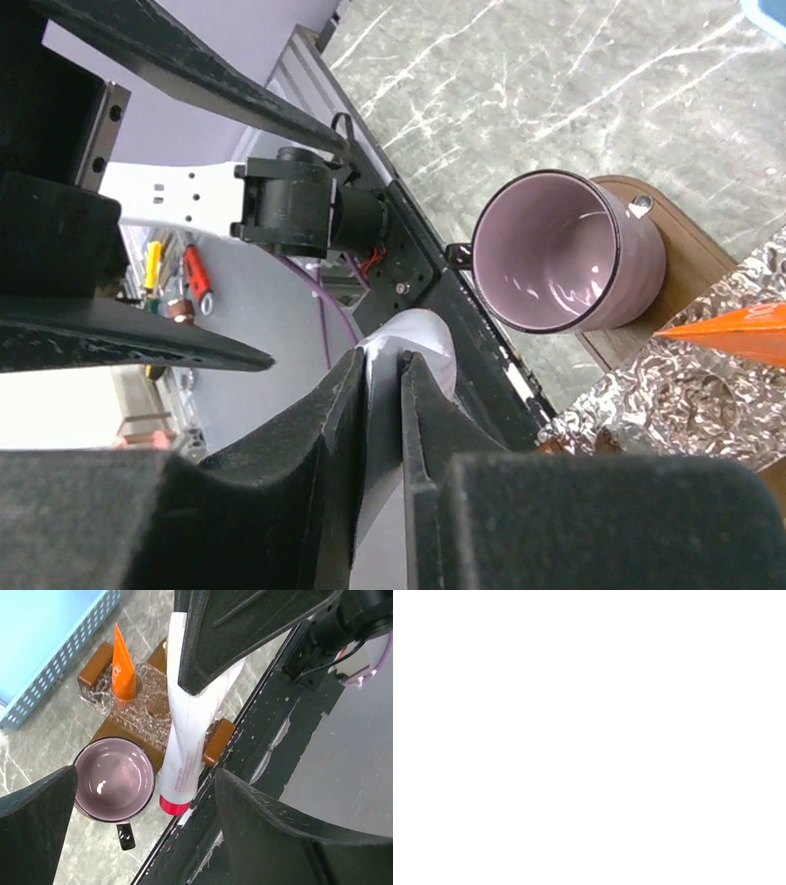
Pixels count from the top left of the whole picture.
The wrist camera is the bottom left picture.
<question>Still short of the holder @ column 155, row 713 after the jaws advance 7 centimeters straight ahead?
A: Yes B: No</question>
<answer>A</answer>
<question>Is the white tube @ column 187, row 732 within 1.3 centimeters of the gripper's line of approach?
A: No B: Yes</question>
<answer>A</answer>
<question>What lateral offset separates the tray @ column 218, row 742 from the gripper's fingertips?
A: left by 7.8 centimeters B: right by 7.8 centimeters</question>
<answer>B</answer>
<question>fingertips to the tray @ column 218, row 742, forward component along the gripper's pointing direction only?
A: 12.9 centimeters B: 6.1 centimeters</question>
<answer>A</answer>
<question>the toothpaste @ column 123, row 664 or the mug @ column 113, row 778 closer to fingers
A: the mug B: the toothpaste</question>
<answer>B</answer>
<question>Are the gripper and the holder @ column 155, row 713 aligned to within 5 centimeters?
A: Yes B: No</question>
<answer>B</answer>
